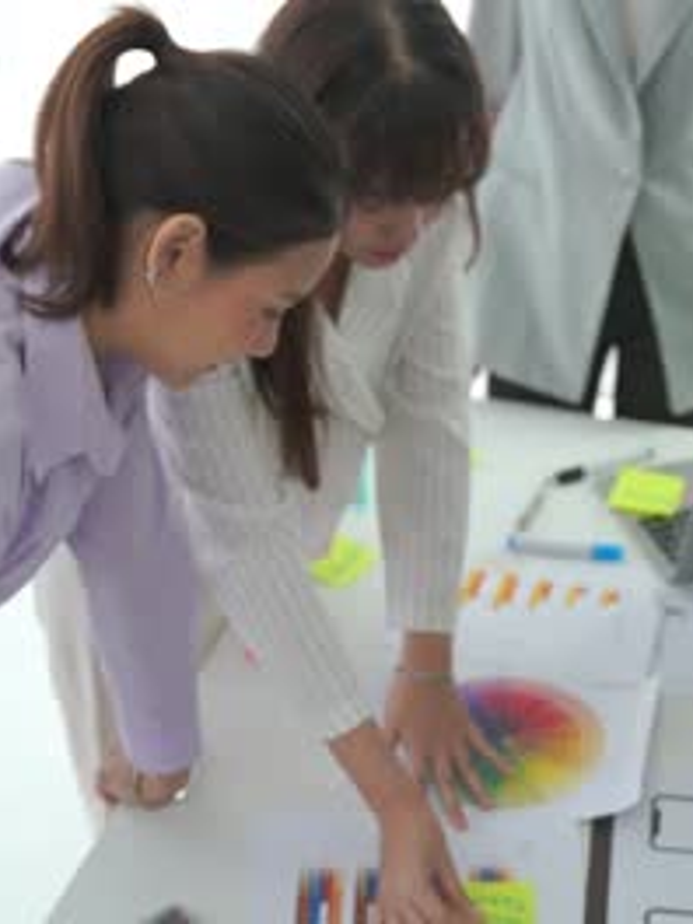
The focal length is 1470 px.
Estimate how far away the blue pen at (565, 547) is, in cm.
162.9
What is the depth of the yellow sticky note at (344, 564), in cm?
160.4
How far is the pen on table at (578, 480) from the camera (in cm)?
174.8
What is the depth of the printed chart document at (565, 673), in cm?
145.7
